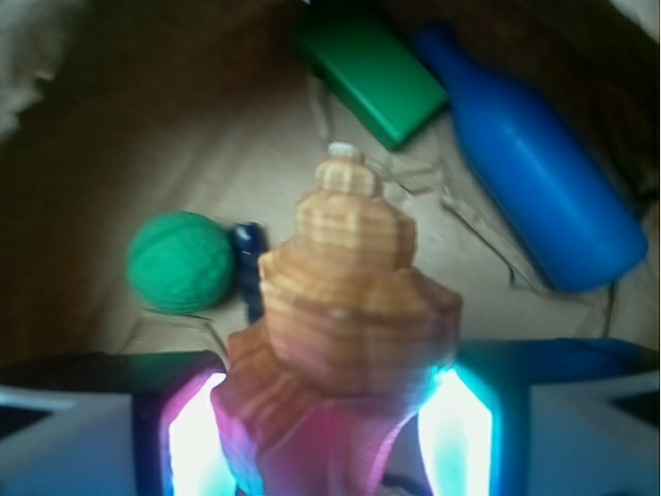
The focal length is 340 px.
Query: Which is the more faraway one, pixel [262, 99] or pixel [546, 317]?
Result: pixel [262, 99]
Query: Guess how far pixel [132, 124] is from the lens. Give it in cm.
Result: 13.6
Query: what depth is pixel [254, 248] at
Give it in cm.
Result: 14.3
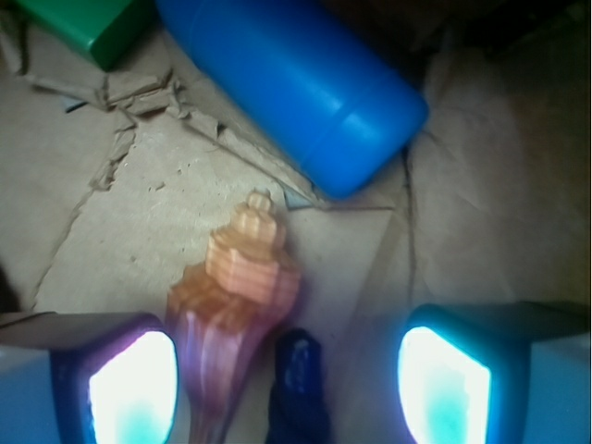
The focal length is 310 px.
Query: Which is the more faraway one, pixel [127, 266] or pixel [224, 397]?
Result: pixel [127, 266]
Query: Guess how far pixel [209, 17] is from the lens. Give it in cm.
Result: 7.3
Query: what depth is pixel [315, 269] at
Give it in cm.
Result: 9.1
